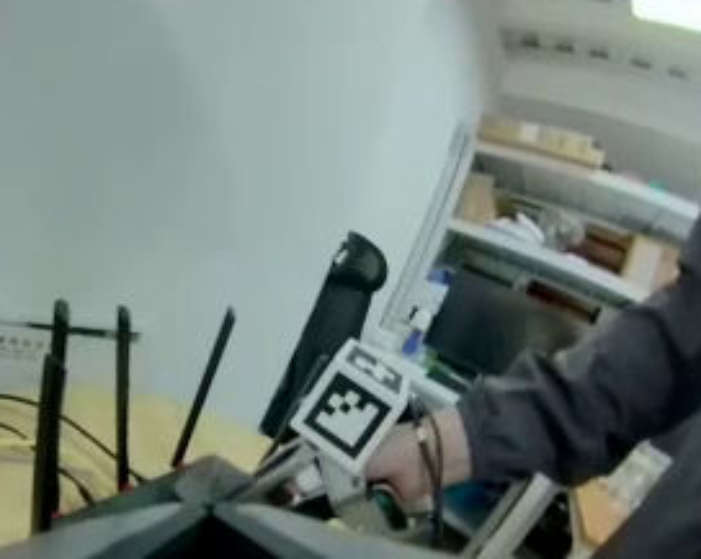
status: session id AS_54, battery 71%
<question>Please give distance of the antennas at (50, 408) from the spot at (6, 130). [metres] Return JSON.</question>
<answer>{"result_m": 0.388}</answer>
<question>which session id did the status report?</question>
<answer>The session id is AS_54.</answer>
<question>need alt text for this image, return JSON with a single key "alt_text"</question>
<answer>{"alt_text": "Tilted indoor view of a hand beside a cube with fiducial markers, with upright black antennas to the left and a loaded shelf unit in the background."}</answer>
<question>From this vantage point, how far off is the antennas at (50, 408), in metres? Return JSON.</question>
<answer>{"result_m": 0.132}</answer>
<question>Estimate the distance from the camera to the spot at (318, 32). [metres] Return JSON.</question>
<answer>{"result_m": 0.681}</answer>
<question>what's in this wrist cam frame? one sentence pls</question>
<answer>A person's arm in a dark sleeve reaches toward a device with a black-and-white marker cube on it, with black antennas on the left and cluttered shelves behind.</answer>
